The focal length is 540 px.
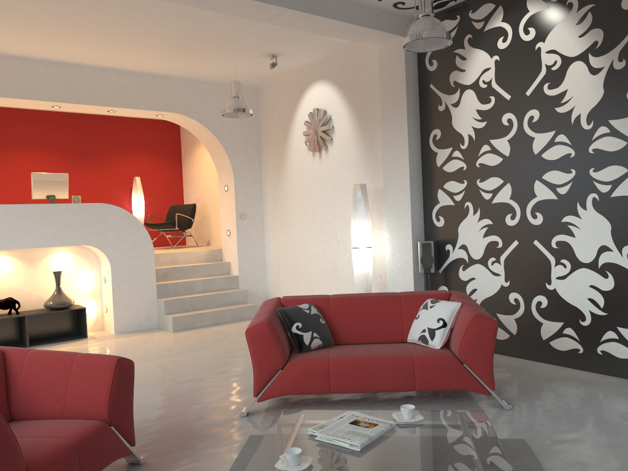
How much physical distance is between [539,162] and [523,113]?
19.1 inches

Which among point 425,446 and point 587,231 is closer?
point 425,446

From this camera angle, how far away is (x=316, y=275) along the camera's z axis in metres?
7.58

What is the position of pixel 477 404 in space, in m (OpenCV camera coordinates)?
(1.19, 1.23, 3.94)

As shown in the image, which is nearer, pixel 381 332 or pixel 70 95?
pixel 381 332

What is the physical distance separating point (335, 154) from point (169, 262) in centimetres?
306

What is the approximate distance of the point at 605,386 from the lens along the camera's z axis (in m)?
4.22

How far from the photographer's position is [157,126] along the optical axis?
1066 centimetres

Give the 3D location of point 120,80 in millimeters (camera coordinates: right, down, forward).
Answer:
(-2582, -2067, 7259)

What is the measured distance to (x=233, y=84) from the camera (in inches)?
258

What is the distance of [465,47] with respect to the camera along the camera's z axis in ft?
17.8

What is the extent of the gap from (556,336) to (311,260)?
361 centimetres

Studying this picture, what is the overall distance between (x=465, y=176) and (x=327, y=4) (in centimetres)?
216

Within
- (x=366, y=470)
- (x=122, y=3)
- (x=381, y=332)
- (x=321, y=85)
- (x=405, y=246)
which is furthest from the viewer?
(x=321, y=85)

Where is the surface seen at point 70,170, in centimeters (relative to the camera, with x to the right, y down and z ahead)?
(-434, -115, 968)

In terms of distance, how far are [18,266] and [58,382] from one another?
15.1 ft

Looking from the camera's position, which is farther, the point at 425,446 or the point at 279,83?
the point at 279,83

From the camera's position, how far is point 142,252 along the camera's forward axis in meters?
7.43

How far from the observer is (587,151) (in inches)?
178

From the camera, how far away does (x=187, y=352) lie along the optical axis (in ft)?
19.6

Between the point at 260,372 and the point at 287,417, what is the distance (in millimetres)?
857

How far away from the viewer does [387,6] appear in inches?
215

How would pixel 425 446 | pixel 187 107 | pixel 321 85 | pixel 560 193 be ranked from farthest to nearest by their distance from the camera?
pixel 187 107 → pixel 321 85 → pixel 560 193 → pixel 425 446
